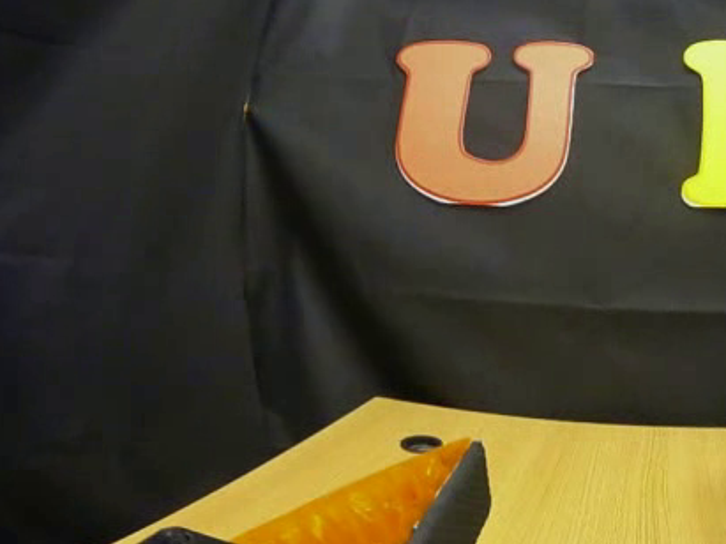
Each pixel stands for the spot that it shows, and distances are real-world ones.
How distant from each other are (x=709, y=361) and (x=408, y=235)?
472 millimetres

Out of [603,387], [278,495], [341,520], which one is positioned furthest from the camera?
[603,387]

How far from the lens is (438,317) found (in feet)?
2.639

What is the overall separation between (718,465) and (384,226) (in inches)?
22.47

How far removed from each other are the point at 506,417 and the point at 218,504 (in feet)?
1.385

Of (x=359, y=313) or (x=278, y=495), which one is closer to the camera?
(x=278, y=495)

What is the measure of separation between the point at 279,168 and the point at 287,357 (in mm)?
327

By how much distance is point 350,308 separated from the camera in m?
0.860

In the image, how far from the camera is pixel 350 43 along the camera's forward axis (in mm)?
851

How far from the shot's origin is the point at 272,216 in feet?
2.930

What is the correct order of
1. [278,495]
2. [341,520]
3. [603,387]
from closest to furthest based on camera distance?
[341,520] → [278,495] → [603,387]

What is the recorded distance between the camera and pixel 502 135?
2.504ft

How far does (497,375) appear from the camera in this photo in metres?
0.779

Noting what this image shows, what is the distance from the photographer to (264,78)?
2.971ft

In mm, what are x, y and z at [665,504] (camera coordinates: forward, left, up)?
(448, -259, -266)

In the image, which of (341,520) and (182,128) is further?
(182,128)

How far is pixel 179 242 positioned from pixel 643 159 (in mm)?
682

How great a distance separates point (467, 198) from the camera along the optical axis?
783 millimetres

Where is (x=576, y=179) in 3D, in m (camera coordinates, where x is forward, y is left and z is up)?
(0.725, -0.291, 0.146)

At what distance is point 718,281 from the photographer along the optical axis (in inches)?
25.63

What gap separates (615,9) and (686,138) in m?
0.258

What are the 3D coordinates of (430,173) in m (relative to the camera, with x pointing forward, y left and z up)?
(0.802, -0.094, 0.158)

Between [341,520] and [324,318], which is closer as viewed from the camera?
[341,520]
